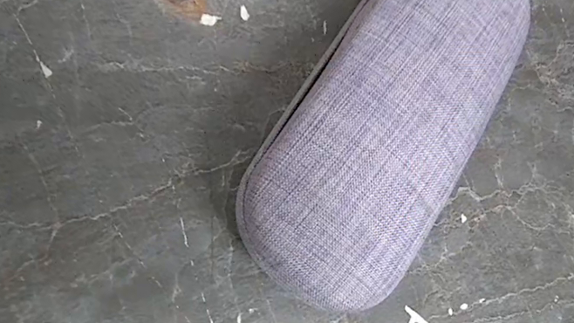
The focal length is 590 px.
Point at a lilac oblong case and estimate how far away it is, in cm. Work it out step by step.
Location: (361, 160)
Edge pixels: (317, 65), (465, 165)
Apparent span = √((465 - 317)² + (165 - 65)²) = 179 px
True span ≈ 6.1 cm
Distance from the camera = focal length · true span / apparent span = 590 · 6.1 / 179 = 20.1 cm
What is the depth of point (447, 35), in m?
0.21
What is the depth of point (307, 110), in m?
0.19
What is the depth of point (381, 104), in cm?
19.1
